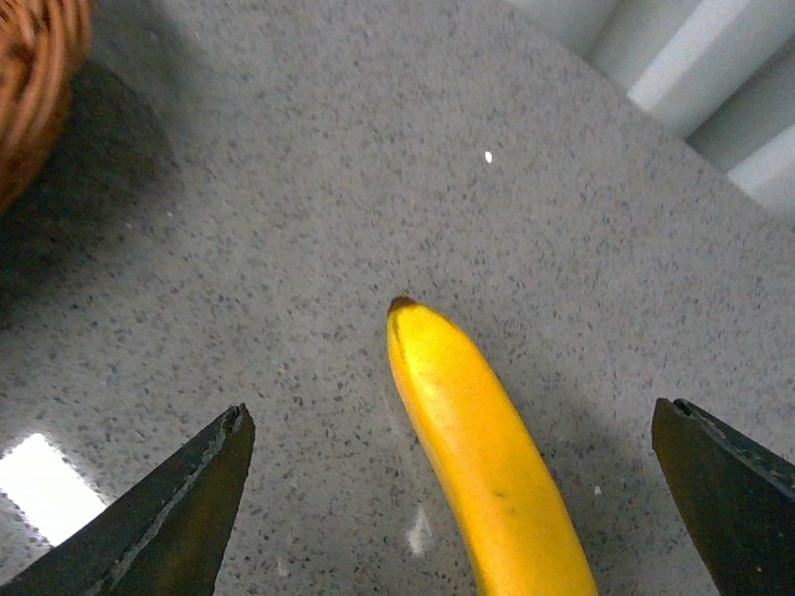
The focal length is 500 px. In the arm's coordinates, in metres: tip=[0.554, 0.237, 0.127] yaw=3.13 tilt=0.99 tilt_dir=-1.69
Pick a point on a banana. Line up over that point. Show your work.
Banana: pixel (478, 448)
Going straight down, the gripper lands at: (377, 472)
Gap right in the picture ≈ 0.028 m
Gap up in the picture ≈ 0.004 m
Picture right, in the arm's axes = (cos(yaw), sin(yaw)) = (cos(3.13), sin(3.13)) = (-1.000, 0.012)
Picture up, in the arm's axes = (-sin(yaw), cos(yaw)) = (-0.012, -1.000)
Move = gap right × picture right + gap up × picture up = 0.028 × (-1.000, 0.012) + 0.004 × (-0.012, -1.000) = (-0.028, -0.004) m
Goal = tip + move = (0.554, 0.237) + (-0.028, -0.004) = (0.526, 0.233) m
Distance to move = √((-0.028)² + (-0.004)²) = 0.028 m
Lined up already (within 0.02 m)? 0.028 ≥ 0.02, so no
